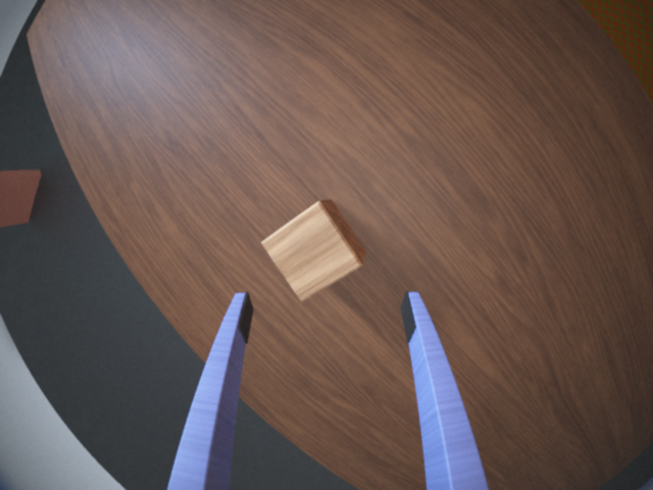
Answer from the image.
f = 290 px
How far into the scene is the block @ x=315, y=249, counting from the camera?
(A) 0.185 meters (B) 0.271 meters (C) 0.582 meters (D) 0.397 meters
A
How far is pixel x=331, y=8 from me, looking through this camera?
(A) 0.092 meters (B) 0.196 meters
B
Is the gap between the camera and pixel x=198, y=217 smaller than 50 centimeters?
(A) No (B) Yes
B
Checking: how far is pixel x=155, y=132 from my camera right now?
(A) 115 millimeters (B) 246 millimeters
B
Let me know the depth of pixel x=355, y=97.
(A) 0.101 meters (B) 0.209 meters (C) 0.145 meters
B
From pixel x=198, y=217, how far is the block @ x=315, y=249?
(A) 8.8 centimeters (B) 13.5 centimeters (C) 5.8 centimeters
B
